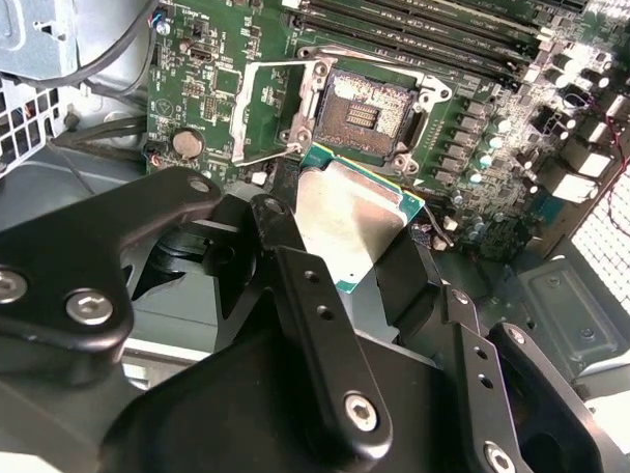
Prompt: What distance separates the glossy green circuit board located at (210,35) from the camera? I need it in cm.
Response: Roughly 25.2 cm

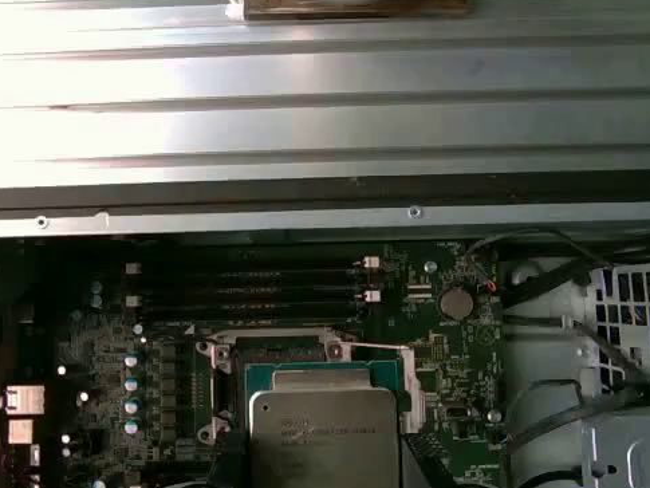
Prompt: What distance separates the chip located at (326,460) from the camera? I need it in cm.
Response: Roughly 15.3 cm

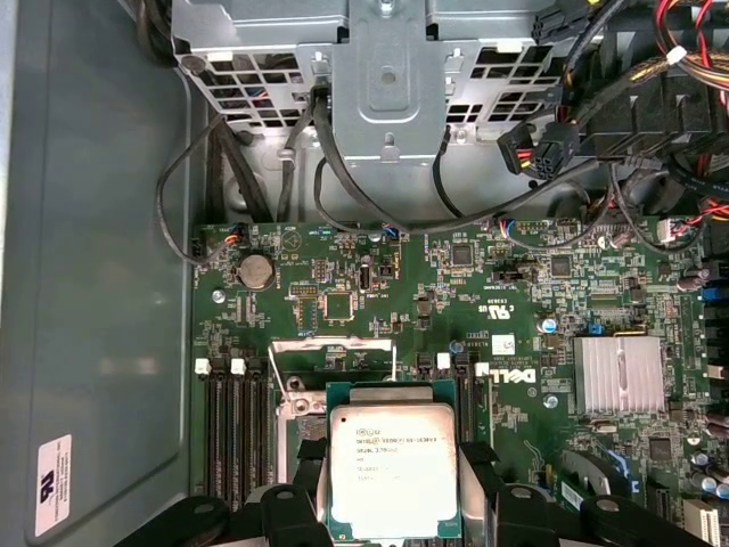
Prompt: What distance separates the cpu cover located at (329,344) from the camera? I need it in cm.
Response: Roughly 26.8 cm

